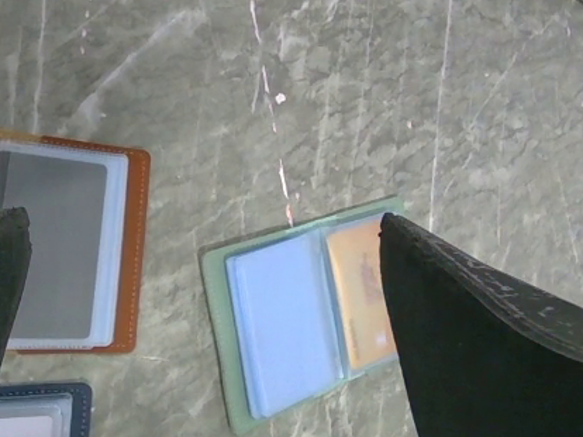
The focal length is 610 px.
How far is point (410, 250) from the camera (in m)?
0.124
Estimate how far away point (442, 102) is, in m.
0.451
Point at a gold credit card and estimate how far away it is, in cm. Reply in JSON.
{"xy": [354, 240], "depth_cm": 38.5}
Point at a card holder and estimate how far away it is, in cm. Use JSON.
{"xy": [279, 303], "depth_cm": 35.3}
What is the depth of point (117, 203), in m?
0.308
